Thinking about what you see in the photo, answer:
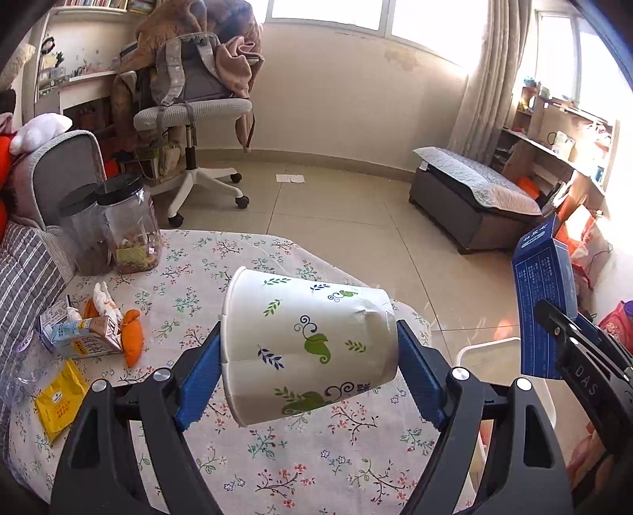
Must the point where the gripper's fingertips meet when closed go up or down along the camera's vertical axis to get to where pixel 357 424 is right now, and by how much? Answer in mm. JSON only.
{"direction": "down", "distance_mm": 145}

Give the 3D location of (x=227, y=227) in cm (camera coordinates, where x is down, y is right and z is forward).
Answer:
(-14.2, -34.8, 95.3)

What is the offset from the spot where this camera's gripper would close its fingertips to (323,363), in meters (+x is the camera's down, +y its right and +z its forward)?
(0.007, 0.005, -0.034)

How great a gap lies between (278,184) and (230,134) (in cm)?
64.0

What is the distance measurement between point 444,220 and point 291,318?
49.08 inches

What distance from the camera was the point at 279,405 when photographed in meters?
0.09

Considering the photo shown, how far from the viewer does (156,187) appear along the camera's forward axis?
39.51 inches

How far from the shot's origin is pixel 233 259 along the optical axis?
1.367ft

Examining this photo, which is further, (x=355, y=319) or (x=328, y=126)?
(x=328, y=126)

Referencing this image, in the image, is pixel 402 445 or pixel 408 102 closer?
pixel 402 445

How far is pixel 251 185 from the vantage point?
1.30 metres

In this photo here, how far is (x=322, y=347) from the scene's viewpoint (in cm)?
9.8

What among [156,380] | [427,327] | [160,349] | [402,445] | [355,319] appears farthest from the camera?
[427,327]

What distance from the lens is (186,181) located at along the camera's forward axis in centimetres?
97.6

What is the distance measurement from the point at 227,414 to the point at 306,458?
10.0 centimetres

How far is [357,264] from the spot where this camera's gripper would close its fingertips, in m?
0.77

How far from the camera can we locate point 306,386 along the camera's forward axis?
0.09 metres

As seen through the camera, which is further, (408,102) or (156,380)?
(408,102)

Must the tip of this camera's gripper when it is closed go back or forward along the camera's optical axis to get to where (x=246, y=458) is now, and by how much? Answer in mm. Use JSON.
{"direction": "forward", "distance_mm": 56}

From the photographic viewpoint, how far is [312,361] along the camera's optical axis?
0.315 ft

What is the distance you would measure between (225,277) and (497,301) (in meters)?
1.02

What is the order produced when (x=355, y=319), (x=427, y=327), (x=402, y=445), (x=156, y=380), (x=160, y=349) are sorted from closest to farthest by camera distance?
(x=156, y=380), (x=355, y=319), (x=402, y=445), (x=160, y=349), (x=427, y=327)

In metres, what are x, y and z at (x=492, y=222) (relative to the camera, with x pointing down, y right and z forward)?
(-0.189, 0.842, 0.898)

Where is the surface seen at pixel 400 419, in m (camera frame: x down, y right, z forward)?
(0.182, 0.102, 0.226)

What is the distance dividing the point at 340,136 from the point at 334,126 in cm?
8.6

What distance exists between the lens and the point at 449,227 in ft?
3.58

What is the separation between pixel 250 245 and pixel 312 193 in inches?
36.15
